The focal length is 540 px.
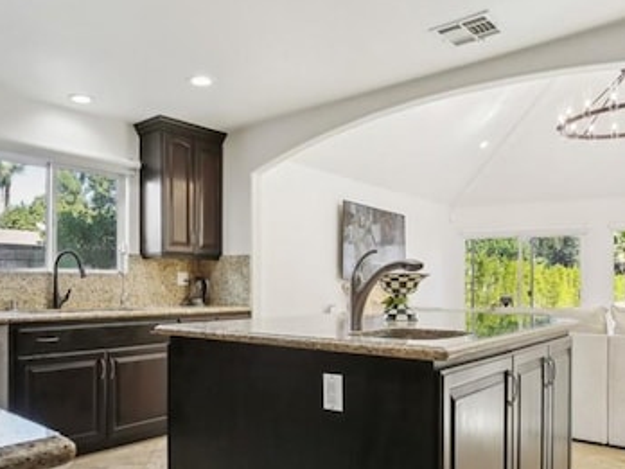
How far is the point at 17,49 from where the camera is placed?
9.96ft

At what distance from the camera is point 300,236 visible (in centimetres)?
520

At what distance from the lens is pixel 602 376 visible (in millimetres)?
3866

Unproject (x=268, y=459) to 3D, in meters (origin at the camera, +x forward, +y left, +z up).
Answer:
(1.95, 0.17, -0.85)

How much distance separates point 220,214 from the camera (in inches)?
189

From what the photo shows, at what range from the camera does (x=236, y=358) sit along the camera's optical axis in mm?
2068

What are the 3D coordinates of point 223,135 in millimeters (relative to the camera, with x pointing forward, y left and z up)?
(4868, 819, 876)

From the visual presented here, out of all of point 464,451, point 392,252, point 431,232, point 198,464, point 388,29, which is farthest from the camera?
point 431,232

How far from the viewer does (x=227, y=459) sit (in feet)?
6.77

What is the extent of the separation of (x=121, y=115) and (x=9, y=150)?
3.05 feet

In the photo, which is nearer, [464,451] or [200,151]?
[464,451]

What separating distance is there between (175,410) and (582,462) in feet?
8.79

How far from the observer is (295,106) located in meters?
4.31

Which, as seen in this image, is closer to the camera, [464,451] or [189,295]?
[464,451]

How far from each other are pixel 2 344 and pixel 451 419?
250cm

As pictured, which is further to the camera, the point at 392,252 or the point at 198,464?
the point at 392,252

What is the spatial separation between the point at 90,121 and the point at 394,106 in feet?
7.70

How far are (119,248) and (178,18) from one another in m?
2.21

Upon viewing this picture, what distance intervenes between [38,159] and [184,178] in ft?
3.78

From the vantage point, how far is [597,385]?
12.7 feet

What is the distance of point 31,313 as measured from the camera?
322cm

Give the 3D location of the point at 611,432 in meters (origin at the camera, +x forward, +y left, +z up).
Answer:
(3.82, -2.01, -1.36)

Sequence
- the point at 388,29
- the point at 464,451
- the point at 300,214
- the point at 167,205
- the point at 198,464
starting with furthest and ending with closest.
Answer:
the point at 300,214, the point at 167,205, the point at 388,29, the point at 198,464, the point at 464,451
